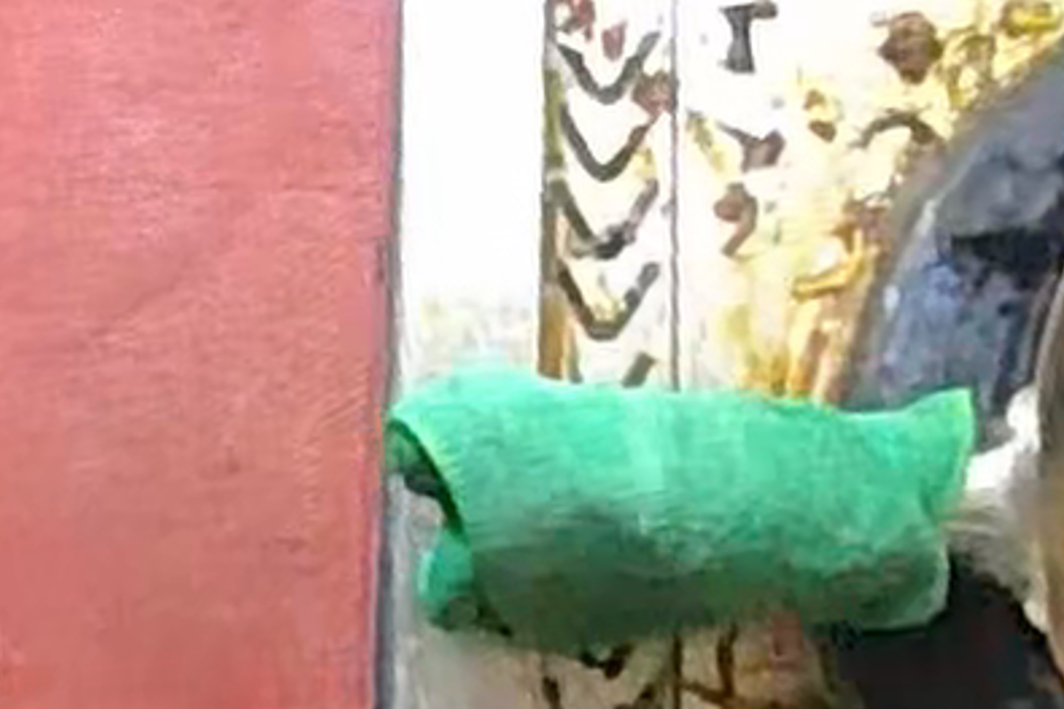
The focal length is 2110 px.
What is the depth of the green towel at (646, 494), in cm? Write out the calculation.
Edges: (388, 460), (967, 487)
True span ~ 16.6 cm
Span in pixels = sqrt((967 - 388)**2 + (487 - 460)**2) = 580 px
Depth = focal length * true span / span in pixels = 2110 * 16.6 / 580 = 60.4 cm
